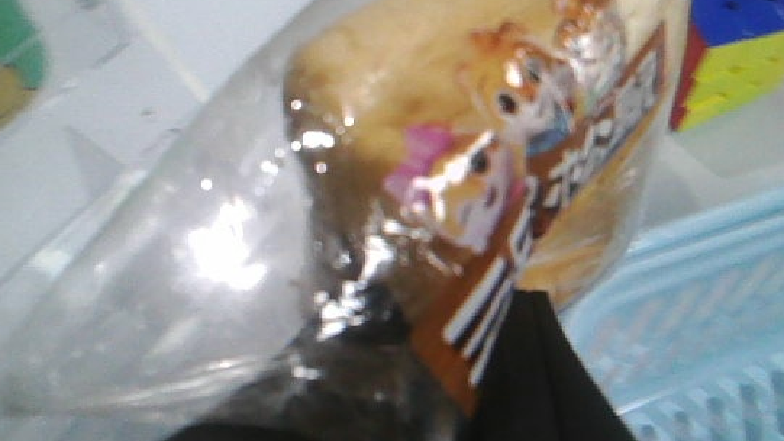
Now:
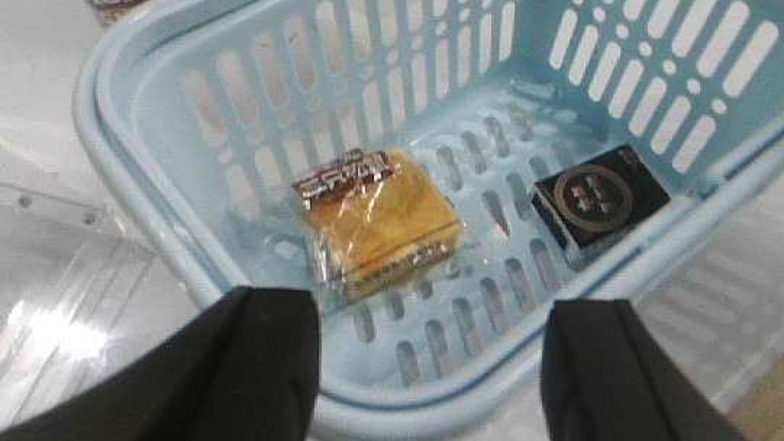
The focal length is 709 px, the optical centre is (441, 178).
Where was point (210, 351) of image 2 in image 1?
on the gripper
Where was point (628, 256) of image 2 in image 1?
out of view
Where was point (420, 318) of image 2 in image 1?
out of view
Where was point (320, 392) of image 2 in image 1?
out of view
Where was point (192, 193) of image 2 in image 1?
out of view
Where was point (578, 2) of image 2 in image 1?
out of view
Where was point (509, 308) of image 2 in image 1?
out of view
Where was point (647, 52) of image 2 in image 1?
out of view
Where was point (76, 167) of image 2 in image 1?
hidden
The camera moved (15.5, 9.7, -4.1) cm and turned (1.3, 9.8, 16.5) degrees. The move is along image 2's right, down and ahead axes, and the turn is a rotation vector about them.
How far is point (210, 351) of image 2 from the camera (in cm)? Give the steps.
Match in image 1: it moves with the camera, so can't triangulate
Depth by eye ≈ 9.4 cm
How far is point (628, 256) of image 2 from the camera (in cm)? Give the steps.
Match in image 1: out of view, so can't triangulate
Depth by eye ≈ 25.5 cm
